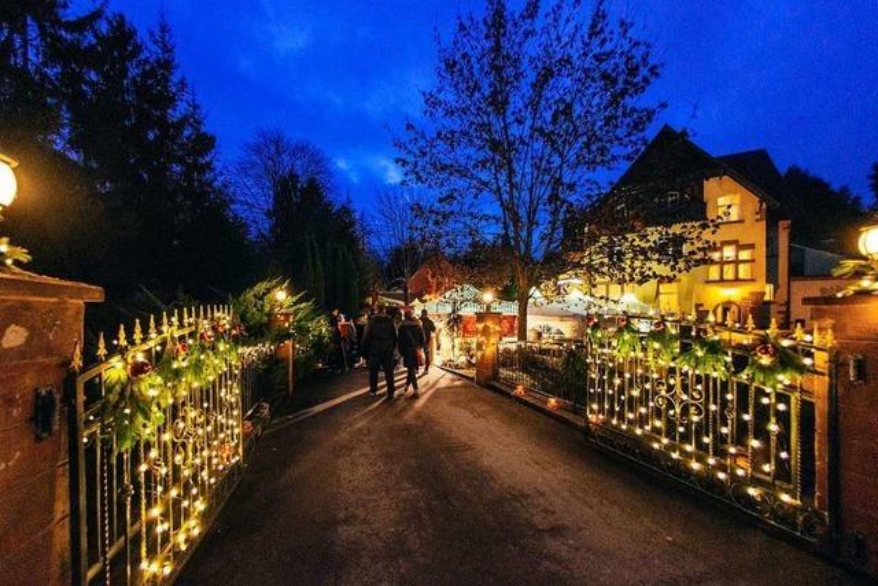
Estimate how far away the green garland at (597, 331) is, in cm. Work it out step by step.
Endpoints: (597, 315), (597, 346)
Real size: about 40.8 cm
Size in pixels = 346 - 315 = 31 px
Focal length: about 480 px
Distance from the camera = focal length * real size / size in pixels = 480 * 40.8 / 31 = 631.7 cm
